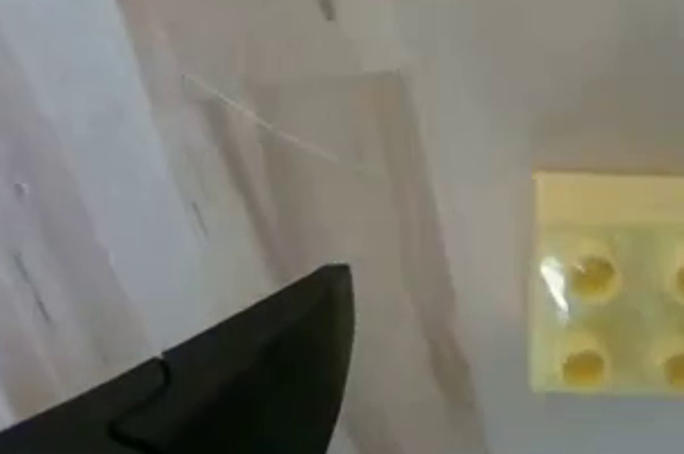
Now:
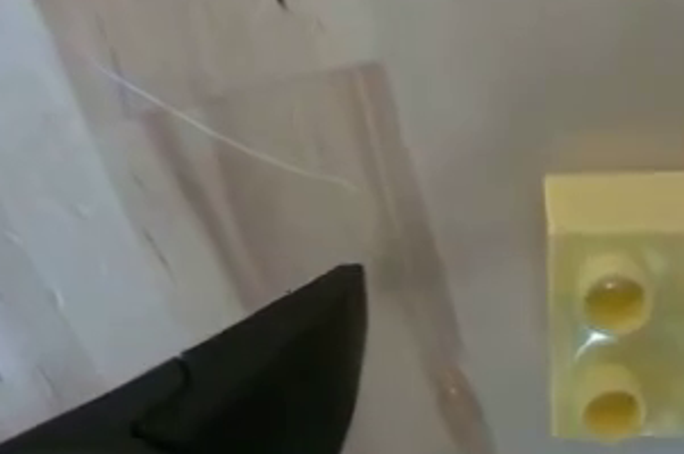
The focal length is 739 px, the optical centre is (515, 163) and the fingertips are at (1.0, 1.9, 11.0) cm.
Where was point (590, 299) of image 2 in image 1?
[569, 276]
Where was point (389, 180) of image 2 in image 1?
[405, 169]
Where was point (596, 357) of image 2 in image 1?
[571, 323]
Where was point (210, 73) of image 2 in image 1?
[260, 70]
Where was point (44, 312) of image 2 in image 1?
[97, 267]
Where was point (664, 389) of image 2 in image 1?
[626, 351]
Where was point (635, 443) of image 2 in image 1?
[600, 396]
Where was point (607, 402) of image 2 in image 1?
[580, 360]
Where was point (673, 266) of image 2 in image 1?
[638, 252]
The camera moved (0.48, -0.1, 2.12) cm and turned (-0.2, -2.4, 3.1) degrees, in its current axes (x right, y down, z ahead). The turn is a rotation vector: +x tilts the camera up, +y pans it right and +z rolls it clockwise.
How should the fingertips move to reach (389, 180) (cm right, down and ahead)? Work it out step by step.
Same point in image 1: (405, 169)
Lens distortion: small
Without the rotation = (405, 169) rotated by (0.2, 2.4, -3.1) degrees = (437, 171)
Disparity in x = 437 - 389 = 48 px
Pixels from centre = 437 - 515 = -78 px
Depth = (focal length * move right - pixels from centre * move ahead) / disparity = (739 * 0.48 - (-78) * 2.12) / 48 = (354.72 - (-165.36)) / 48 = 520.08 / 48 = 10.8 cm
Right of the camera = (x - centre x) * depth / focal length = (389 - 515) * 10.8 / 739 = -1.8 cm
Down from the camera = (y - centre y) * depth / focal length = (180 - 163) * 10.8 / 739 = 0.2 cm
Offset = (right, down, depth) - fingertips = (-1.8, 0.2, 10.8) - (1.0, 1.9, 11.0) = (-2.8, -1.7, -0.2) cm
Would closing now pinch that exact spot? maybe
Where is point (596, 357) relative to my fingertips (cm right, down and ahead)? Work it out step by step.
Same point in image 1: (571, 323)
Lens distortion: small
Without the rotation = (571, 323) rotated by (0.2, 2.4, -3.1) degrees = (611, 317)
Disparity in y = 317 - 357 = -40 px
Pixels from centre = 317 - 163 = 154 px
Depth = (focal length * move down - pixels from centre * move ahead) / disparity = (739 * (-0.1) - 154 * 2.12) / (-40) = (-73.9 - 326.48) / (-40) = -400.38 / (-40) = 10.0 cm
Right of the camera = (x - centre x) * depth / focal length = (596 - 515) * 10.0 / 739 = 1.1 cm
Down from the camera = (y - centre y) * depth / focal length = (357 - 163) * 10.0 / 739 = 2.6 cm
Offset = (right, down, depth) - fingertips = (1.1, 2.6, 10.0) - (1.0, 1.9, 11.0) = (0.1, 0.7, -1.0) cm
Would closing now pinch that exact spot? yes
